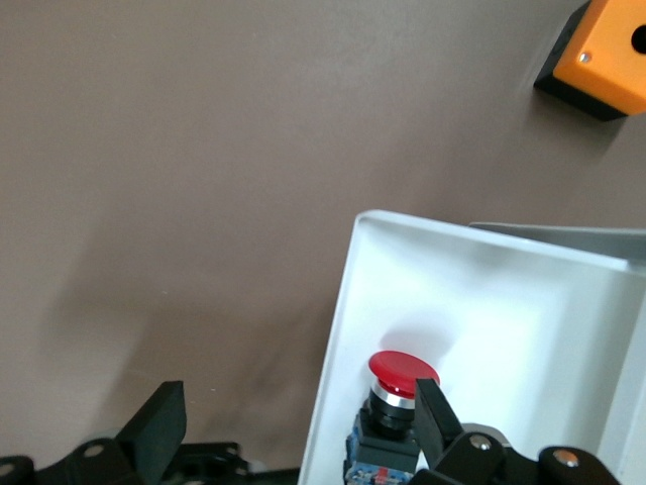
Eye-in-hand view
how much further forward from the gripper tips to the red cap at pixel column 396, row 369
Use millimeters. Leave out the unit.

43

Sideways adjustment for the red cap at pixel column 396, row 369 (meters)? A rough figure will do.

right: 0.05

